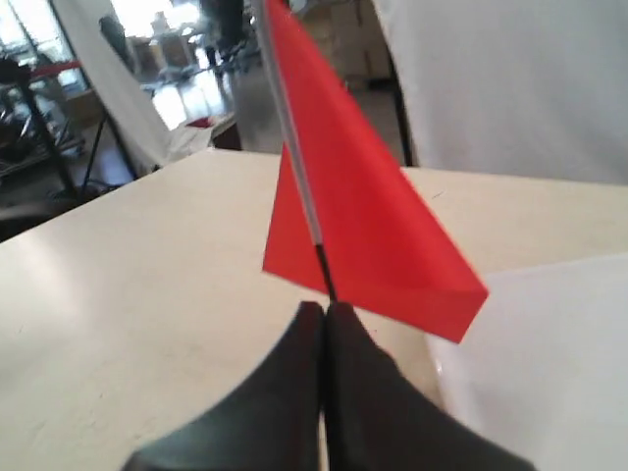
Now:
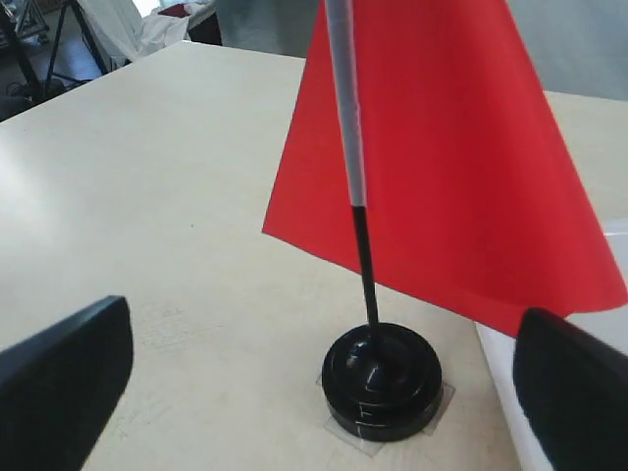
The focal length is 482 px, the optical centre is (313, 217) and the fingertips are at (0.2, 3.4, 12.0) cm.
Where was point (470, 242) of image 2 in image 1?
[384, 259]
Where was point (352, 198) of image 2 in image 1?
[313, 240]
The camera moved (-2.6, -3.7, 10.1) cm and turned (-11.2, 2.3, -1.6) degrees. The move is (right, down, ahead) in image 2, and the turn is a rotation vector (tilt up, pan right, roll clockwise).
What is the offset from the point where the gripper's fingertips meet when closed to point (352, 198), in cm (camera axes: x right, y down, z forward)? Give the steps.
Same point in image 1: (313, 240)
Lens distortion: small
With the camera's turn undone = (313, 240) rotated by (11.2, -2.3, 1.6) degrees = (294, 145)
Parallax in x = 294 − 352 = -58 px
Pixels from centre = 294 − 313 = -19 px
Depth = (focal length × move right − pixels from centre × move ahead) ÷ parallax = (482 × (-2.6) − (-19) × 10.1) ÷ (-58) = (-1253.2 − (-191.9)) ÷ (-58) = -1061.3 ÷ (-58) = 18.3 cm
Right of the camera = (x − centre x) × depth ÷ focal length = (352 − 313) × 18.3 ÷ 482 = 1.5 cm
Down from the camera = (y − centre y) × depth ÷ focal length = (198 − 217) × 18.3 ÷ 482 = -0.7 cm
Offset = (right, down, depth) − fingertips = (1.5, -0.7, 18.3) − (0.2, 3.4, 12.0) = (1.3, -4.1, 6.3) cm
Between the fingers? no
